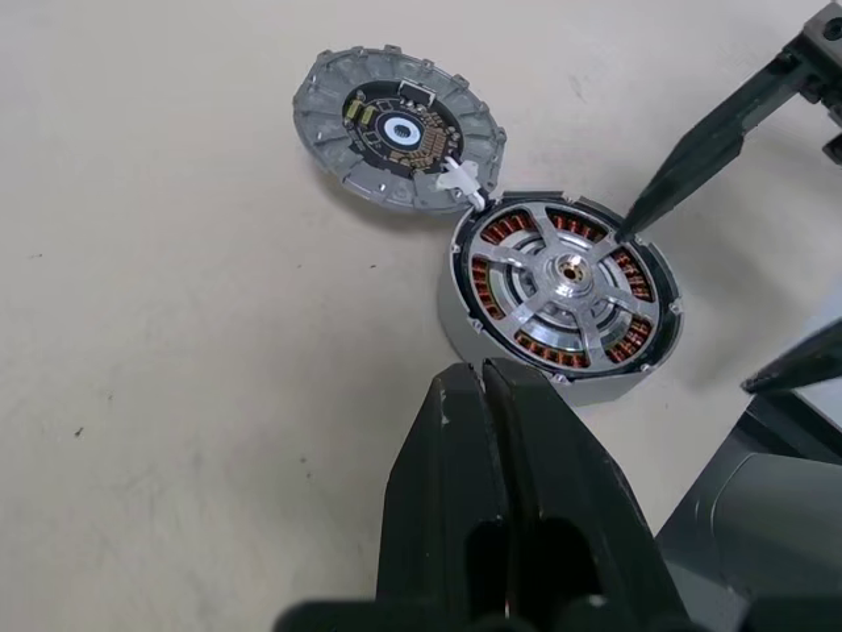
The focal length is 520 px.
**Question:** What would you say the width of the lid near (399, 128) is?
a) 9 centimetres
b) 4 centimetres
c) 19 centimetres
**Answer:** a) 9 centimetres

